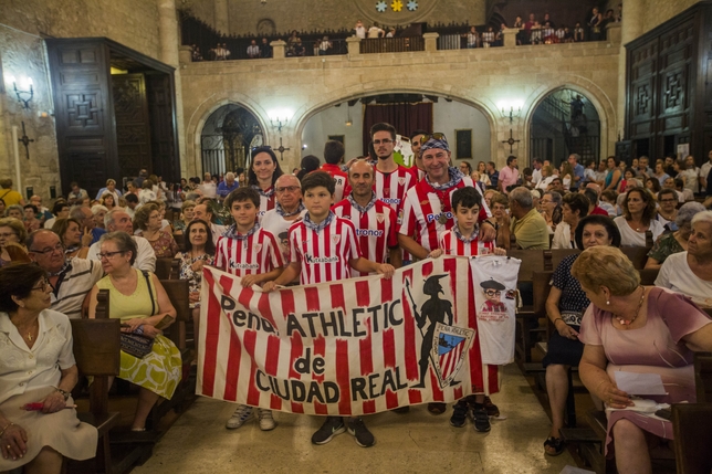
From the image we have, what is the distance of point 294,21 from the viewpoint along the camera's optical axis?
77.7ft

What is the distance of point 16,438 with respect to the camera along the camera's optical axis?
2459 millimetres

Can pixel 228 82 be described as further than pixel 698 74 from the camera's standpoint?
Yes

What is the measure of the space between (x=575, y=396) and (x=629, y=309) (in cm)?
189

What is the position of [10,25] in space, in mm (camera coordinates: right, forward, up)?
(-7050, 11078, 4309)

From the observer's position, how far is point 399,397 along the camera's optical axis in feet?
11.4

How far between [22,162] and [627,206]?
38.4 feet

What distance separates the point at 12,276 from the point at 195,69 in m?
16.8

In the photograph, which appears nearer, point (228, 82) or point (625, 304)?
point (625, 304)

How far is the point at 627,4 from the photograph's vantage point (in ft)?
51.3

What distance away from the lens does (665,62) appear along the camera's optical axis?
44.8ft

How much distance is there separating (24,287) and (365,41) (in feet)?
53.8

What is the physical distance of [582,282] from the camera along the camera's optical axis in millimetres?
2477

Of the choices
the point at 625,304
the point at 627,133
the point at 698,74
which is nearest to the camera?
the point at 625,304

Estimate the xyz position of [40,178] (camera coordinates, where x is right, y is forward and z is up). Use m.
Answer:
(-7.10, 12.22, 1.32)

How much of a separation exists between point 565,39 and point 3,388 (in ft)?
59.0

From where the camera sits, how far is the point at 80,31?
13.6m

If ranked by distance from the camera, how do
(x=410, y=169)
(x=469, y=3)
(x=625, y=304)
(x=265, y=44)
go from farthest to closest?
(x=469, y=3), (x=265, y=44), (x=410, y=169), (x=625, y=304)

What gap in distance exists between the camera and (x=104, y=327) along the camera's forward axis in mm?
2965

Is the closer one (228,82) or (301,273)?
(301,273)

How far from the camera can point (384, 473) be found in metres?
3.01

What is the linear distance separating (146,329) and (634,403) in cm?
272

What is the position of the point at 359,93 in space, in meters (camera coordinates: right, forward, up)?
(0.13, 17.56, 4.65)
